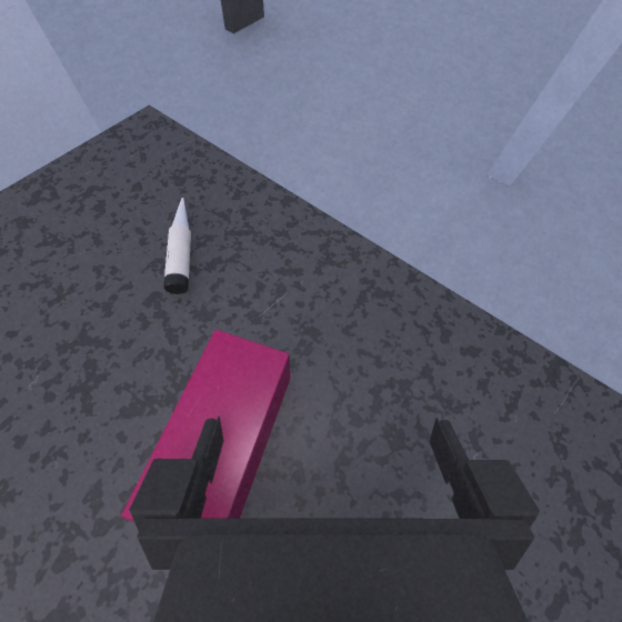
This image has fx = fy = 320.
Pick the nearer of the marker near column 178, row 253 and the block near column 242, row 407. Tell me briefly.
The block.
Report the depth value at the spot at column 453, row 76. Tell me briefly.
The depth is 173.6 cm.
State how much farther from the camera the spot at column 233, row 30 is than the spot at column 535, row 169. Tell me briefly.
About 35.5 cm.
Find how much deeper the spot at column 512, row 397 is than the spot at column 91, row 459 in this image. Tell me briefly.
I'd say 3.0 cm.
